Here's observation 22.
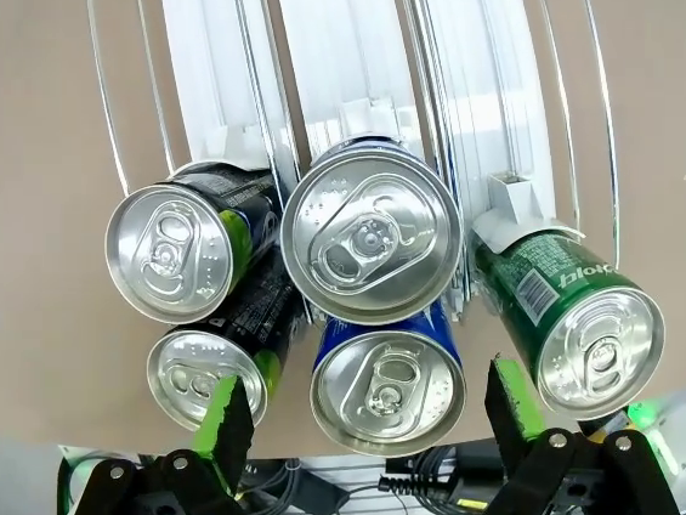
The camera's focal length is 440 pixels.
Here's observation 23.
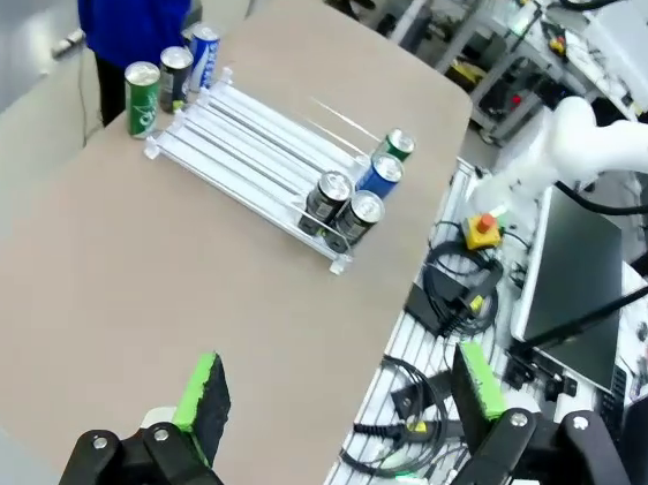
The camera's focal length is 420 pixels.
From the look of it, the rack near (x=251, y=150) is 709mm from the camera.
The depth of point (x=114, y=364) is 488mm.
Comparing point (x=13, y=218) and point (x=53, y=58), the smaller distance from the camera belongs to point (x=13, y=218).
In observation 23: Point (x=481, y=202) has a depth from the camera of 1037mm.
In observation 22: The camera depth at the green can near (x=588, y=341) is 126mm.
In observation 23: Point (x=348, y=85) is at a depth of 890mm.
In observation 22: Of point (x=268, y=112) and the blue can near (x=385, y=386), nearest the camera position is the blue can near (x=385, y=386).
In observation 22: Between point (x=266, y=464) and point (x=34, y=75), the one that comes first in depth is point (x=34, y=75).
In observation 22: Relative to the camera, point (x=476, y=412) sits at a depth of 304mm.
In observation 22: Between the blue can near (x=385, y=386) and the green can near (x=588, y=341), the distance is 68mm.
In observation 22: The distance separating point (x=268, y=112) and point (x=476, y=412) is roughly 252mm.
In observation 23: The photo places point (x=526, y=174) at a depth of 903mm.
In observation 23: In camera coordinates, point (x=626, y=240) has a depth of 2686mm.
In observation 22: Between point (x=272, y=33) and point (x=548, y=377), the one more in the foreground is point (x=548, y=377).
